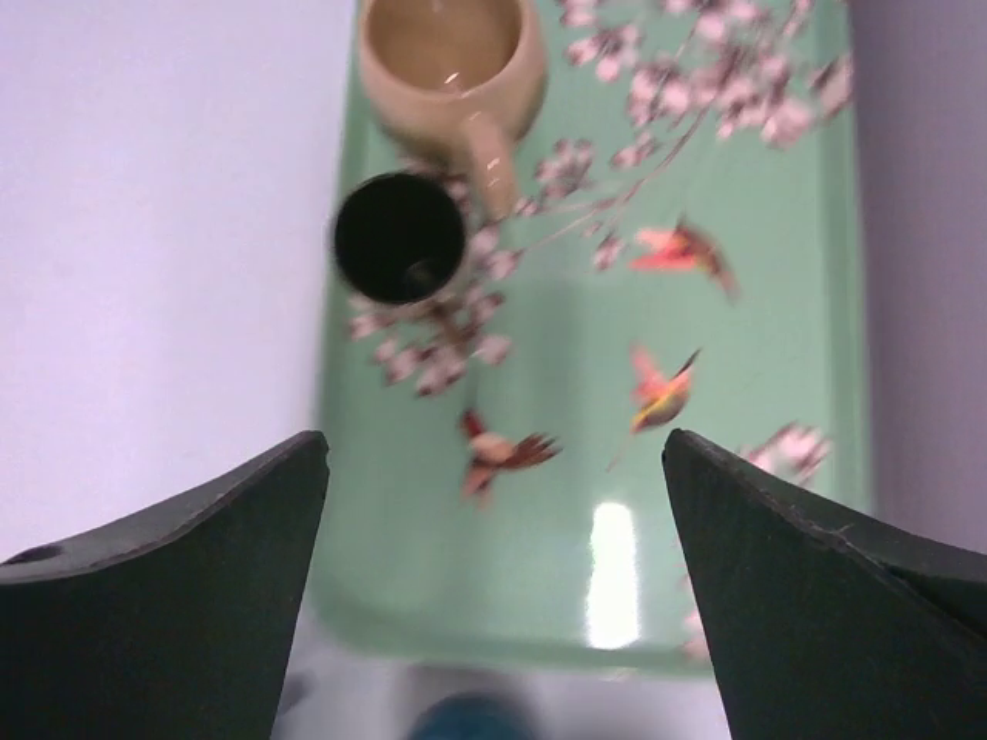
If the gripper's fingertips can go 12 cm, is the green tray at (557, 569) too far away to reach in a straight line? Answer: yes
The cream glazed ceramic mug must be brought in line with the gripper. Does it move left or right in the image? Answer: right
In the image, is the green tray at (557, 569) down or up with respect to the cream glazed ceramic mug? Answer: down
